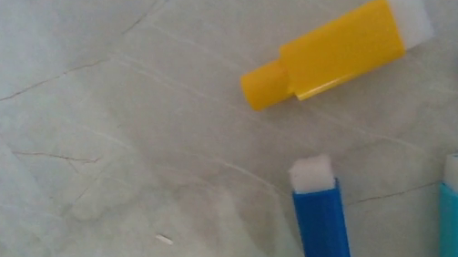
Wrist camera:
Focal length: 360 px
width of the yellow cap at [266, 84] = 1.1 cm
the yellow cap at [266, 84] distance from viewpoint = 8.1 cm
